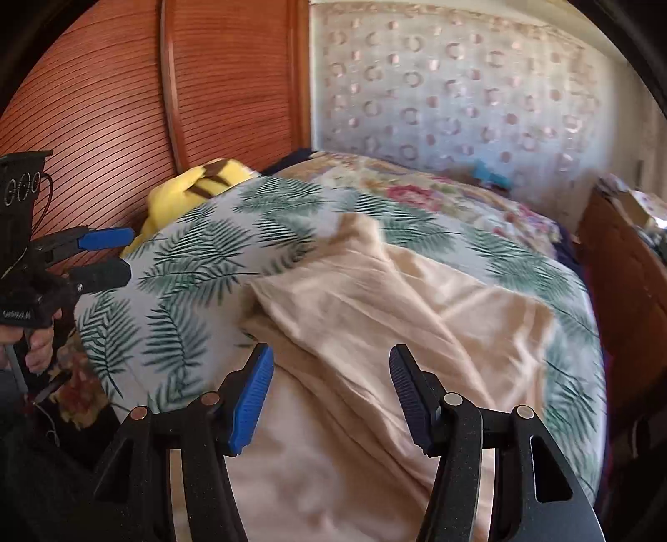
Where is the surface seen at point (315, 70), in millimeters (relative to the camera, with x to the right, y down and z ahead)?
(-147, -1887, 1682)

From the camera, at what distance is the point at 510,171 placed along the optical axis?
1.461m

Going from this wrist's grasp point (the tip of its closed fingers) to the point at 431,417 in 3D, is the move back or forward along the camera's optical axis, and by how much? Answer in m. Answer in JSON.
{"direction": "back", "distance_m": 0.065}

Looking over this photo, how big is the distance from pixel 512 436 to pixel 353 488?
119 millimetres

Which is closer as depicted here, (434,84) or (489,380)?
(489,380)

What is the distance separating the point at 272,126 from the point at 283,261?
42.04 inches

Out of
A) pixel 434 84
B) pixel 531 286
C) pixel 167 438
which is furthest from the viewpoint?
pixel 434 84

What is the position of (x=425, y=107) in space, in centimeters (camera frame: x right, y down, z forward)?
(70.5, -134.9, 152.2)

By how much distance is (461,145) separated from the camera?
1.572 metres

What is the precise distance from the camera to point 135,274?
0.280 meters

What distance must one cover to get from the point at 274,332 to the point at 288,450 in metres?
0.100

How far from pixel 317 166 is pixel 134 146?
83.9 cm

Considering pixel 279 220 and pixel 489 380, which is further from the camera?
pixel 279 220

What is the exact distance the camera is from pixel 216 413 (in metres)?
0.065

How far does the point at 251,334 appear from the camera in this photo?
8.59 inches

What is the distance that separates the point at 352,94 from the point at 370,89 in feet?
0.546

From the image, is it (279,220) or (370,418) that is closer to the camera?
(370,418)

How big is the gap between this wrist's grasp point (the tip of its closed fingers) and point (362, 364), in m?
0.059

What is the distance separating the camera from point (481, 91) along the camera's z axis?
1214mm

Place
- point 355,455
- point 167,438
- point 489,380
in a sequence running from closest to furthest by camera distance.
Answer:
point 167,438 → point 355,455 → point 489,380

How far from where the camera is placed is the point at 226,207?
1.340ft

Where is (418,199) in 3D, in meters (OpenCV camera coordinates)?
(0.364, -0.361, 1.002)

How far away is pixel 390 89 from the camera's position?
1548 millimetres

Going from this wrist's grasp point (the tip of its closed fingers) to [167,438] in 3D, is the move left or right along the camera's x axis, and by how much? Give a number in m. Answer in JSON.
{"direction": "left", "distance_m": 0.051}

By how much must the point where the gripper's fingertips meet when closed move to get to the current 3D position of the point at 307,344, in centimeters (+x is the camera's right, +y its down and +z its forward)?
(-2.0, 0.9, 6.3)

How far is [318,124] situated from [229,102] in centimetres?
150.2

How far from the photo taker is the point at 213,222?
1.219 feet
